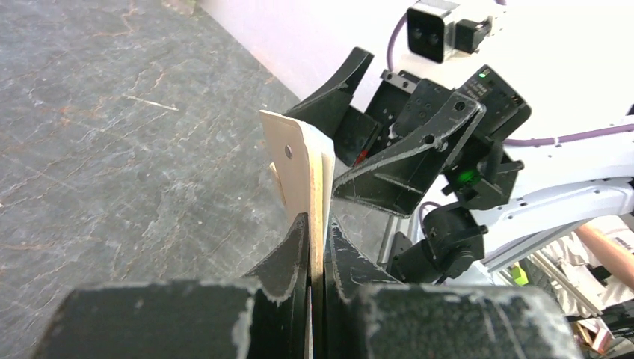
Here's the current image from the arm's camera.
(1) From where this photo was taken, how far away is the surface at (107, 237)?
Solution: 27.7 centimetres
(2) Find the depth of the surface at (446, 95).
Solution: 25.0 centimetres
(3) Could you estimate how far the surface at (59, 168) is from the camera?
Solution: 28.9 centimetres
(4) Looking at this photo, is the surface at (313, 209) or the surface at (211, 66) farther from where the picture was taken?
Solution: the surface at (211, 66)
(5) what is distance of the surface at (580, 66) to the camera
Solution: 59.5 centimetres
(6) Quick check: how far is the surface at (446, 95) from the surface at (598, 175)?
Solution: 28.1 centimetres
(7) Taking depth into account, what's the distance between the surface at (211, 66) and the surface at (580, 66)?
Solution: 68.3 centimetres
